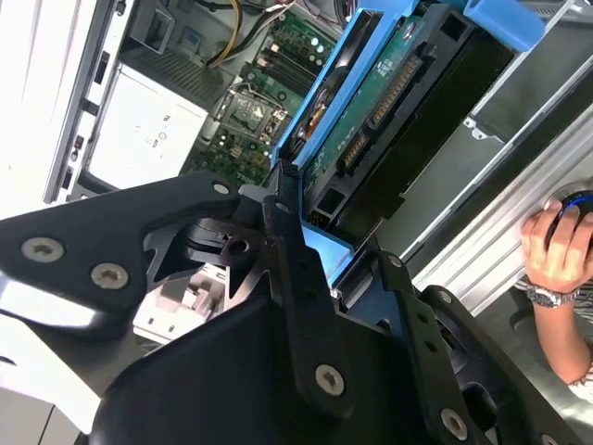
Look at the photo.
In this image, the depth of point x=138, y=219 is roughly 8.3 centimeters.
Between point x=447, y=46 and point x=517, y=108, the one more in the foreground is point x=447, y=46.
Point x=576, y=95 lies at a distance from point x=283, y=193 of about 28.8 centimeters.
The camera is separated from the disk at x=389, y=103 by 11.5 centimeters.
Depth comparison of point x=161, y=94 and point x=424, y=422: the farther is point x=161, y=94.
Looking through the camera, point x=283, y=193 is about 13.2 centimeters away.
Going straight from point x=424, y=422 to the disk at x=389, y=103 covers 8.9 centimeters.
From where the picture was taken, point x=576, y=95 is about 28.7 centimeters away.
